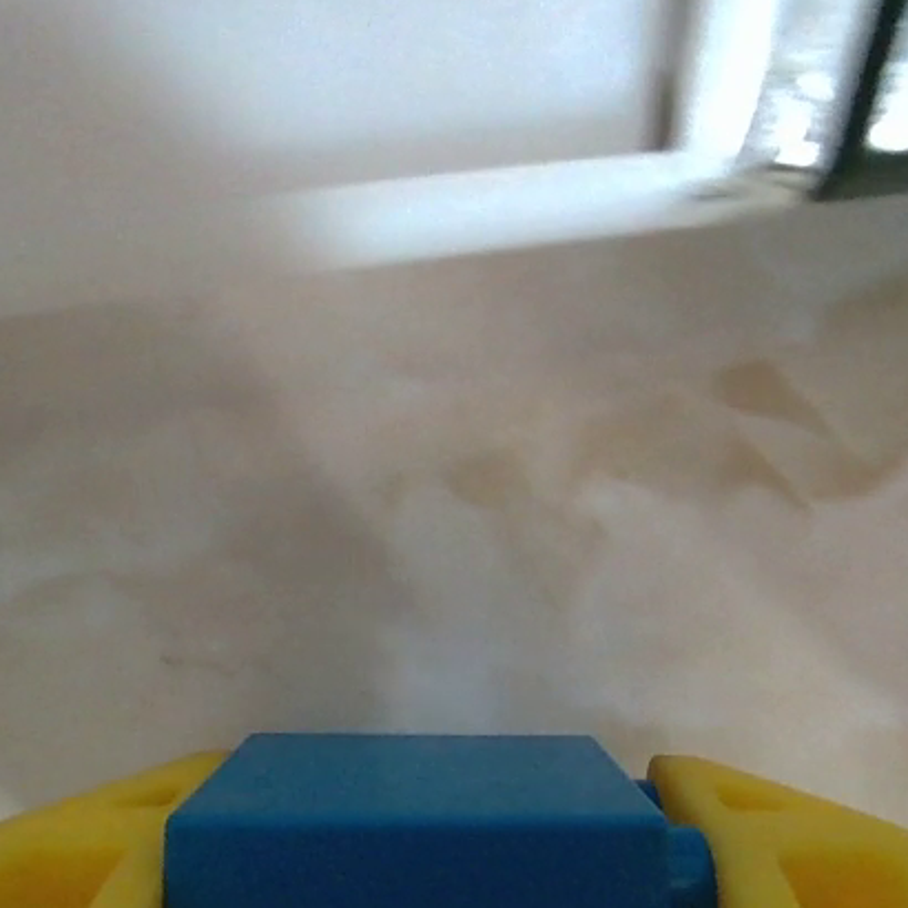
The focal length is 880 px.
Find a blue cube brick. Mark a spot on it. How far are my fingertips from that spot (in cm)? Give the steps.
Where the fingertips would meet: at (444, 803), depth ≈ 9.4 cm
Blue cube brick: at (351, 871), depth ≈ 6.8 cm
Forward = object depth − fingertip depth = 6.8 − 9.4 = -2.6 cm
Right of the fingertips ≈ -0.8 cm
Down from the fingertips ≈ -0.4 cm
Straight-line distance = √(forward² + right² + down²) = √((-2.6)² + (-0.8)² + (-0.4)²) = 2.7 cm
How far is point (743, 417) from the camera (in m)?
0.111
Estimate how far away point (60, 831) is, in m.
0.073
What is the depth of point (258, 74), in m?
0.069
